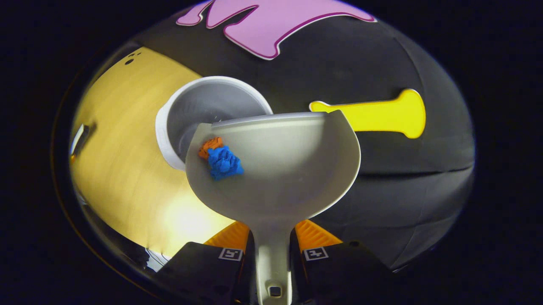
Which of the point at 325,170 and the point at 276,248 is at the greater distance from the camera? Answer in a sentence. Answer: Looking at the point at 325,170 and the point at 276,248, the one further back is the point at 325,170.
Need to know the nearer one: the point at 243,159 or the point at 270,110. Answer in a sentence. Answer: Between the point at 243,159 and the point at 270,110, the one that comes first in depth is the point at 243,159.
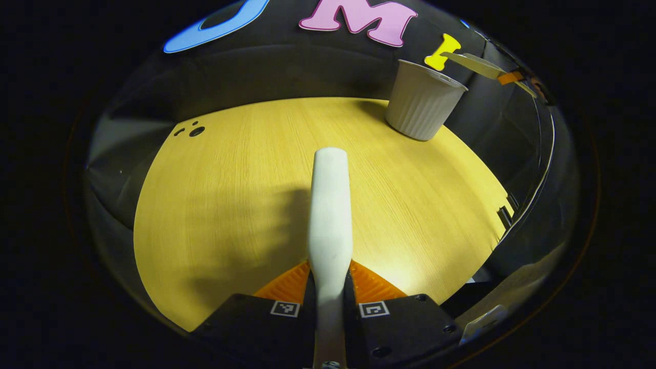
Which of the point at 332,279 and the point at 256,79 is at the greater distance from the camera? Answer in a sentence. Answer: Looking at the point at 332,279 and the point at 256,79, the one further back is the point at 256,79.
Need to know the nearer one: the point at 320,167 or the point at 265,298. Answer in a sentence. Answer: Between the point at 320,167 and the point at 265,298, the one that comes first in depth is the point at 265,298.
